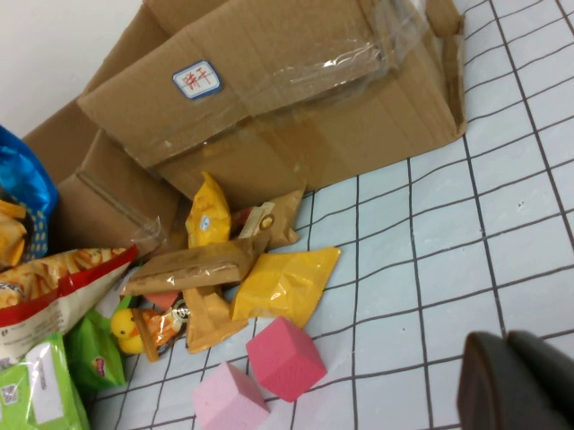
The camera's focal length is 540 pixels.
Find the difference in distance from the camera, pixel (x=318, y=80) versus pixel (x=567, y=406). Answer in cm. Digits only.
30.3
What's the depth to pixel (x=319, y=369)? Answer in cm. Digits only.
37.0
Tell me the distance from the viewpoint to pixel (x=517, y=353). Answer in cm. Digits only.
10.2
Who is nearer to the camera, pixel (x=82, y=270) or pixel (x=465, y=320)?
pixel (x=465, y=320)
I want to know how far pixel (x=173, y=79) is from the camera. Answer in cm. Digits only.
41.6
